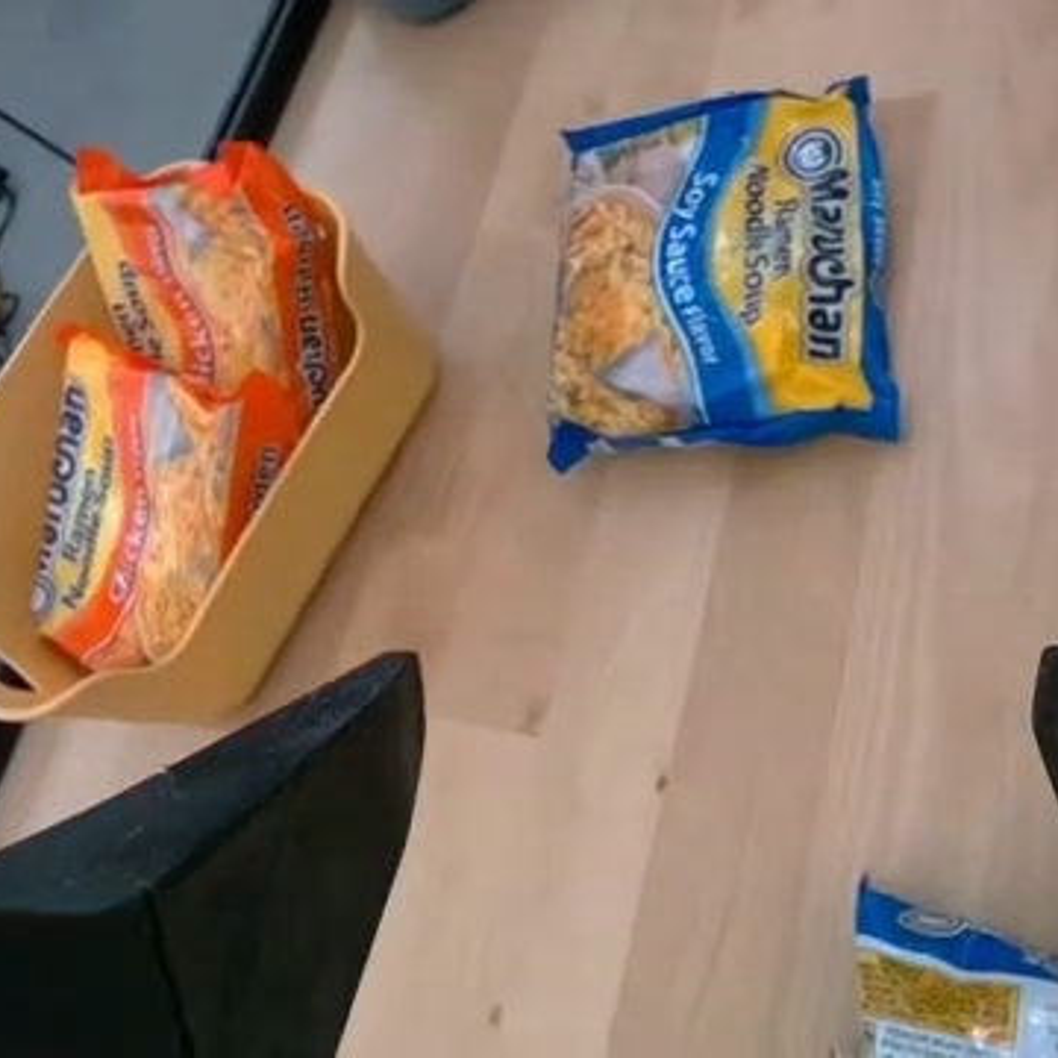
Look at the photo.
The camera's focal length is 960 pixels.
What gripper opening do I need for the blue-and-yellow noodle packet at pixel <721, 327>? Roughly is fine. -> Maybe 0.11 meters.
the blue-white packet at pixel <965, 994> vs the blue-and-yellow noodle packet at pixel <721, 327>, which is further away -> Looks like the blue-and-yellow noodle packet.
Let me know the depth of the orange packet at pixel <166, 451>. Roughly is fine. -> I'd estimate 0.33 meters.
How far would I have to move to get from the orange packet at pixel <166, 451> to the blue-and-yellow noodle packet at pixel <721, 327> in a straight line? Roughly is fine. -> I'd say 0.20 meters.
